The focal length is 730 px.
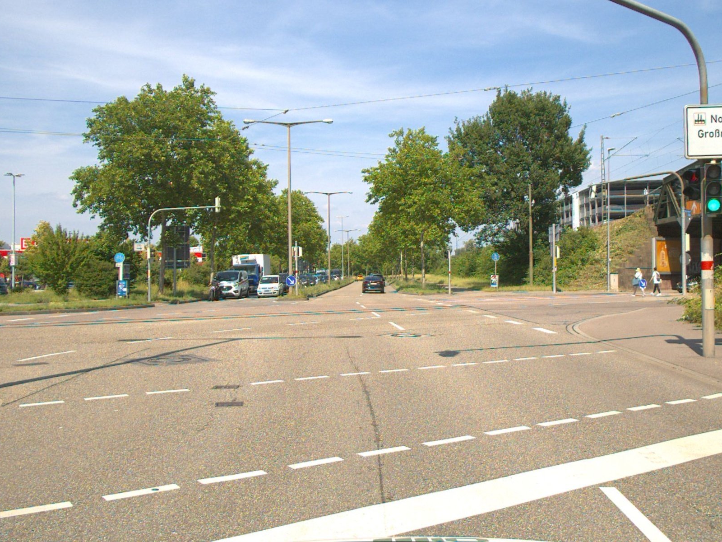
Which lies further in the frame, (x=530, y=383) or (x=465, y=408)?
(x=530, y=383)

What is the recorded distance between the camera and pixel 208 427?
7100 mm

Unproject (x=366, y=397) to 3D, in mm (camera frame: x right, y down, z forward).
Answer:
(69, 1421, 8628)

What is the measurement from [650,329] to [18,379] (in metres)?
13.8

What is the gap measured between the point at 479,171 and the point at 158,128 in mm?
25105

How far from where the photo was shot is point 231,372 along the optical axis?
10837 millimetres

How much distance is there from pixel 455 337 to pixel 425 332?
1419 mm

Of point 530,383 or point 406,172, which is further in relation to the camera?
point 406,172

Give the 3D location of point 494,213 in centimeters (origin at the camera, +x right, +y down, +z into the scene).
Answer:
(1344, -552, 7267)

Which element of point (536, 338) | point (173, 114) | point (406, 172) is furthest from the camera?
point (406, 172)

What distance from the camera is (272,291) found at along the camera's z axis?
51.0 meters

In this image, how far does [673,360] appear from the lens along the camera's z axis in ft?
38.8

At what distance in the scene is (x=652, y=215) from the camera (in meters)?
60.3

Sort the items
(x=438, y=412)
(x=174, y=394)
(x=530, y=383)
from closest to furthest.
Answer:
(x=438, y=412), (x=174, y=394), (x=530, y=383)

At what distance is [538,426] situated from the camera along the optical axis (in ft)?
22.9

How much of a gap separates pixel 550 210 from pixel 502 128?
8400 millimetres

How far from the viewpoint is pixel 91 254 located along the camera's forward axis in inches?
2119

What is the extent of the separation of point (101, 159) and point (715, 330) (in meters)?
39.5

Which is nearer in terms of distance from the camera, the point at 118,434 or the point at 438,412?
the point at 118,434

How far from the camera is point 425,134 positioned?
60455mm

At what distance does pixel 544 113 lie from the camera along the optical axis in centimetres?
6316

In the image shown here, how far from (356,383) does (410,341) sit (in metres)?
5.68

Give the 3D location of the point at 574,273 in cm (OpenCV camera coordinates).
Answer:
(1702, 15, 5752)
